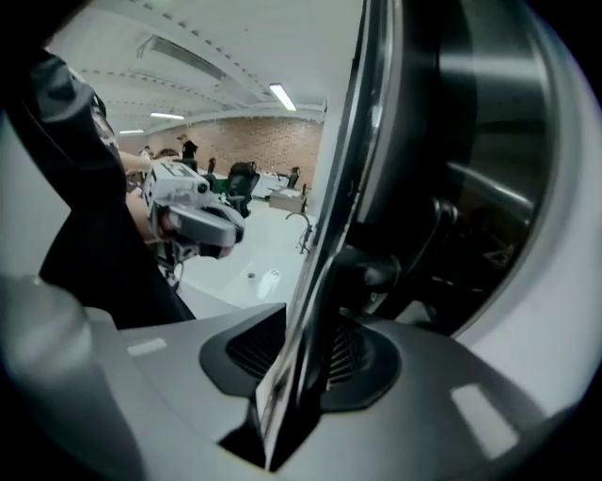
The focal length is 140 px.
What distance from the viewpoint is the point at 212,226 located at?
0.486 feet

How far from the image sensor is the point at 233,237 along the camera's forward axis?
0.538 ft

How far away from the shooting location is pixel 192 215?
0.481ft

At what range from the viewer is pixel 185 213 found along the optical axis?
5.76 inches

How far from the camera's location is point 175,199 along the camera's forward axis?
156 mm

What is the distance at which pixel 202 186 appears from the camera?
20.2cm

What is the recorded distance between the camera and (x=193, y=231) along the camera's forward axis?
0.149 m

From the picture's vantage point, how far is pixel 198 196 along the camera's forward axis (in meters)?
0.191
